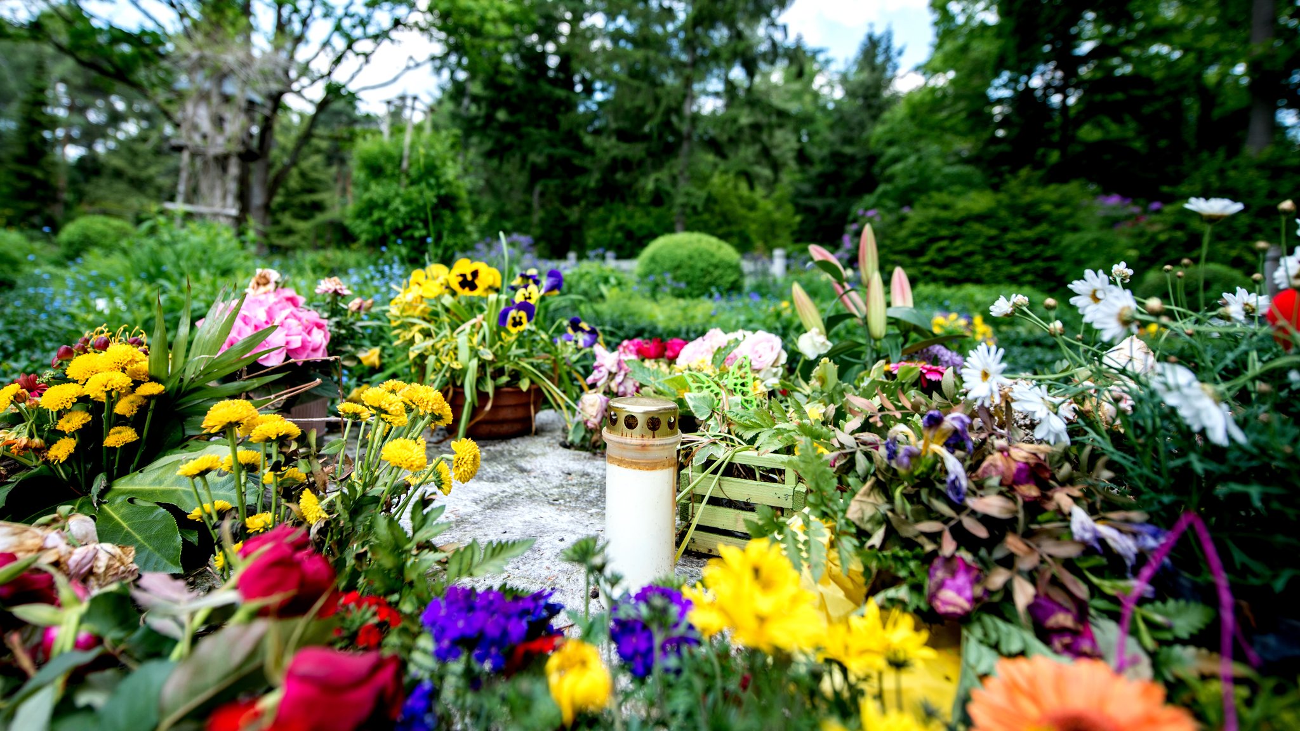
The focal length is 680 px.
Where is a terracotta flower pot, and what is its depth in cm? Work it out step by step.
Location: (498, 412)
Edges: (452, 414), (539, 407)
Size in the image = √((539 - 452)² + (414 - 407)²) = 87 px
Physical size ≈ 15.9 cm
Distance from the camera = focal length × physical size / size in the image = 680 × 15.9 / 87 = 124.3 cm
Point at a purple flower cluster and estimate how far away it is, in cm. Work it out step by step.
Location: (486, 623)
Edges: (429, 630), (563, 608)
Size in the image = √((563 - 429)² + (630 - 608)²) = 136 px
Physical size ≈ 9.2 cm
Distance from the camera = focal length × physical size / size in the image = 680 × 9.2 / 136 = 46.0 cm
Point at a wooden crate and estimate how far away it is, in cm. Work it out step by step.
Location: (735, 499)
Edges: (678, 526), (793, 471)
Size in the image = √((793 - 678)² + (526 - 471)²) = 127 px
Physical size ≈ 14.7 cm
Distance from the camera = focal length × physical size / size in the image = 680 × 14.7 / 127 = 78.7 cm
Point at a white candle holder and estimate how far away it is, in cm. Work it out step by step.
Location: (640, 489)
Edges: (640, 588), (642, 398)
Size in the image = √((642 - 640)² + (588 - 398)²) = 190 px
Physical size ≈ 18.4 cm
Distance from the camera = focal length × physical size / size in the image = 680 × 18.4 / 190 = 65.9 cm
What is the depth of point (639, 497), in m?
0.655
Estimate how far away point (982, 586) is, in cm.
49.6
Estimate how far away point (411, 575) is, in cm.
55.3
